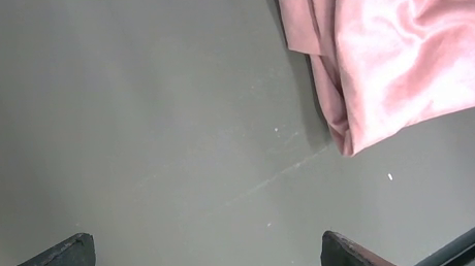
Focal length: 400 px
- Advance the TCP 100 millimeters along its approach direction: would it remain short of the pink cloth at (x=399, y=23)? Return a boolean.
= True
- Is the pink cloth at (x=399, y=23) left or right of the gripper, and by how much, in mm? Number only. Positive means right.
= 155
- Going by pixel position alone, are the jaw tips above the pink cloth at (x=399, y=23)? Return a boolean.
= False
